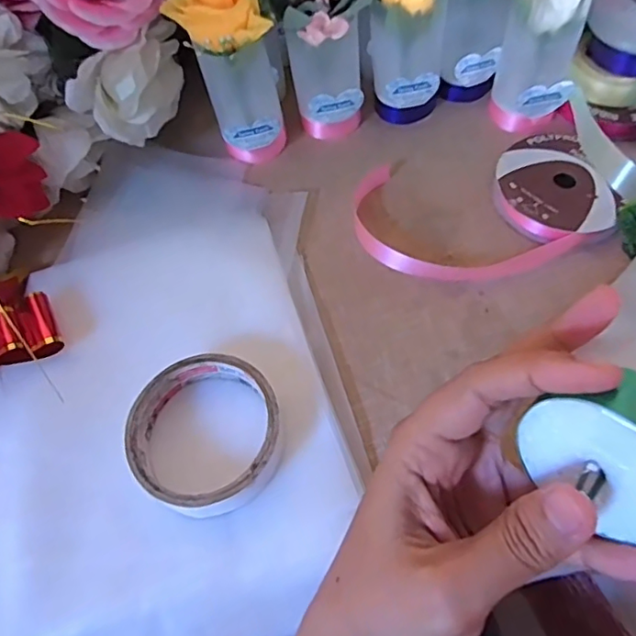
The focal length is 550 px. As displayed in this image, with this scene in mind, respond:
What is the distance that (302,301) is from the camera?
38.1cm

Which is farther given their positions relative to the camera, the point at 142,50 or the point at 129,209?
the point at 129,209

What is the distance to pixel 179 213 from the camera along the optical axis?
427 millimetres

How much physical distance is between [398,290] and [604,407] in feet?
0.733

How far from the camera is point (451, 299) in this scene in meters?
0.379

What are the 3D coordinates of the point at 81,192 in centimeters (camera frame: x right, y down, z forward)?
(-19.2, -10.3, 43.5)

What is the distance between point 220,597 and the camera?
29.9 cm

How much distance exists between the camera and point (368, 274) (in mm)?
392

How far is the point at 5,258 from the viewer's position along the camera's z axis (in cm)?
41.7

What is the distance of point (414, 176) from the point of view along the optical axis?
43.2cm

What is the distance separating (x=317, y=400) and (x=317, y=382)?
11mm

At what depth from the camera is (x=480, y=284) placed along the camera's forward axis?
1.255ft

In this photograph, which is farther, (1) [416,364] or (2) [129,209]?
(2) [129,209]

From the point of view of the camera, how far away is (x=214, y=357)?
13.49 inches

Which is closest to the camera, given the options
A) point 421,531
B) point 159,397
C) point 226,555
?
point 421,531

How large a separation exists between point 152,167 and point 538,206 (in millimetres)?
303

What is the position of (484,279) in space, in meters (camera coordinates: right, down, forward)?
(0.114, -0.028, 0.384)

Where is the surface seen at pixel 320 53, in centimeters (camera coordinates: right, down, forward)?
(0.2, -20.5, 40.8)

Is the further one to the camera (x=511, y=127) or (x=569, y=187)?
(x=511, y=127)

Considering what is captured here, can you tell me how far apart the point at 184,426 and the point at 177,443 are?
11 millimetres

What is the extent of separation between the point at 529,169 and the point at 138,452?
32.9 centimetres

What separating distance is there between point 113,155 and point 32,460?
0.773ft

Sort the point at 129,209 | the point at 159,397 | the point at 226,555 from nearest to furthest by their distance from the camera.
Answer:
the point at 226,555 < the point at 159,397 < the point at 129,209
